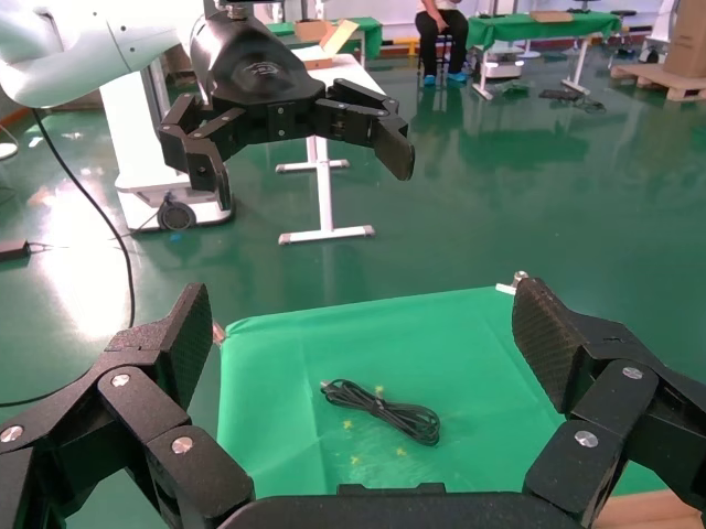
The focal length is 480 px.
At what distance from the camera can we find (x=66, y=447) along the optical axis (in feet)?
0.28

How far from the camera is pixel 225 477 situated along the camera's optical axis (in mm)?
74

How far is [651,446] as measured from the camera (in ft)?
0.32

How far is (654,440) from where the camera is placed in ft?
0.32

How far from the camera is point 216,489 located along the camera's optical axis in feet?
0.24

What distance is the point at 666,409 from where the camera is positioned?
0.10 m

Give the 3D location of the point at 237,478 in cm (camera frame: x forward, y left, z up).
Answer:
(7.4, 1.8, -3.4)

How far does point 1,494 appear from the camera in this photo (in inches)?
2.77

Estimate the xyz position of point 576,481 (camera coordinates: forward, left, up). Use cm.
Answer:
(7.4, -3.4, -3.3)

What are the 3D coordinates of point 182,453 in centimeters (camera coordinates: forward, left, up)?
(7.9, 2.9, -3.2)

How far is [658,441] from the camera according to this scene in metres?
0.10

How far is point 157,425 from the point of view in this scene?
85 mm
